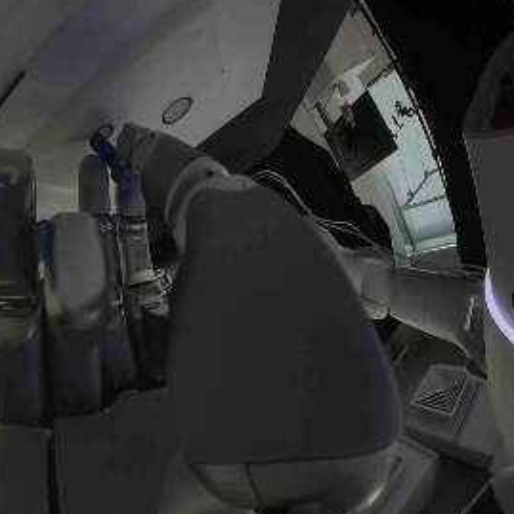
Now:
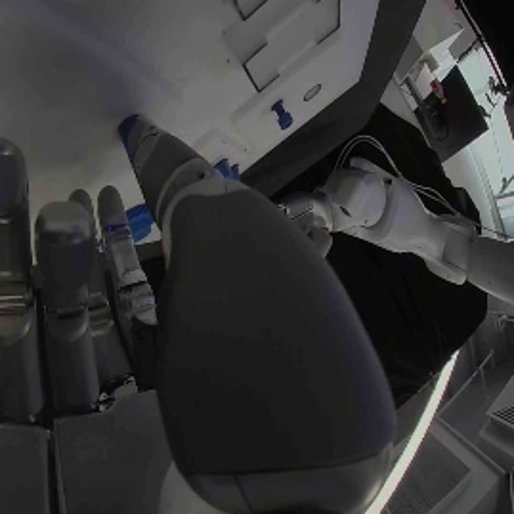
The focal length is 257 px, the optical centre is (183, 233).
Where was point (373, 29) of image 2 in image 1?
[281, 12]
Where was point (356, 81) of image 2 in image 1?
[255, 99]
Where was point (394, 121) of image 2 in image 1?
[304, 143]
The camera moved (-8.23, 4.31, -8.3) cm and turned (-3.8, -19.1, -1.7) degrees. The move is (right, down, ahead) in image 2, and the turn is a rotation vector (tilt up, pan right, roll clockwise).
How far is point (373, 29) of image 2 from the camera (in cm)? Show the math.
Same point in image 1: (281, 12)
Lens distortion: too large to triangulate
Depth ≈ 18.1 cm
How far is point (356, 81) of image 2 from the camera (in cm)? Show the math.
Same point in image 1: (255, 99)
Lens distortion: too large to triangulate
Depth ≈ 27.9 cm
